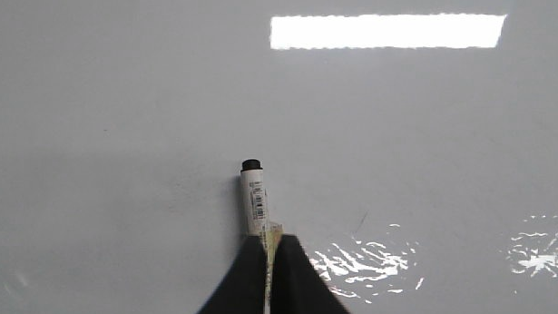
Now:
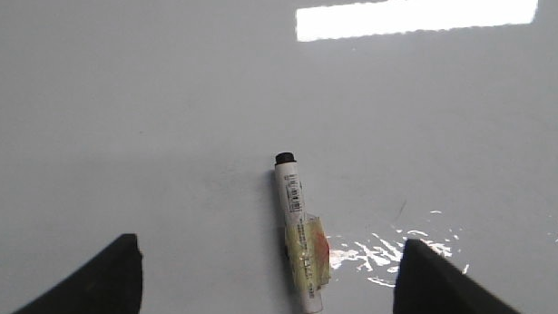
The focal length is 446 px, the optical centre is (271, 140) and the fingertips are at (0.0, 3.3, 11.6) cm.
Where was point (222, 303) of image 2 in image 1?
[179, 308]
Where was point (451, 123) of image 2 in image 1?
[414, 140]
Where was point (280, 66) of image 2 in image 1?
[253, 72]
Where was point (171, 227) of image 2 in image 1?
[129, 229]
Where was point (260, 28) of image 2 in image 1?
[235, 33]
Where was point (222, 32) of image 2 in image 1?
[196, 34]
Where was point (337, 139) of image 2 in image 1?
[304, 149]
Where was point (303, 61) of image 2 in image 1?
[276, 68]
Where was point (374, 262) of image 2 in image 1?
[332, 272]
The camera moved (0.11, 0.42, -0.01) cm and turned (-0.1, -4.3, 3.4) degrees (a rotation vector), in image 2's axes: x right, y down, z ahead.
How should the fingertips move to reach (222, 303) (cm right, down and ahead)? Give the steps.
In image 1: (179, 308)
Lens distortion: small
With the camera's turn undone = (179, 308) rotated by (0.1, 4.3, -3.4) degrees = (223, 309)
Shift in y = 309 - 303 = 6 px, too small to triangulate
Depth ≈ 31.9 cm
Right of the camera = (x - centre x) · depth / focal length = (222 - 271) · 31.9 / 446 = -3.5 cm
Down from the camera = (y - centre y) · depth / focal length = (303 - 140) · 31.9 / 446 = 11.7 cm
From the fingertips = (right, down, depth) - fingertips = (-3.5, 11.7, 31.9) - (0.0, 3.3, 11.6) = (-3.5, 8.4, 20.3) cm
Between the fingers? no
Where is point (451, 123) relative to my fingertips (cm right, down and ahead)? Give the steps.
In image 1: (414, 140)
Lens distortion: small
With the camera's turn undone = (414, 140) rotated by (0.1, 4.3, -3.4) degrees = (452, 129)
Shift in y = 129 - 123 = 6 px, too small to triangulate
Depth ≈ 34.1 cm
Right of the camera = (x - centre x) · depth / focal length = (451 - 271) · 34.1 / 446 = 13.8 cm
Down from the camera = (y - centre y) · depth / focal length = (123 - 140) · 34.1 / 446 = -1.3 cm
From the fingertips = (right, down, depth) - fingertips = (13.8, -1.3, 34.1) - (0.0, 3.3, 11.6) = (13.8, -4.6, 22.5) cm
Between the fingers? no
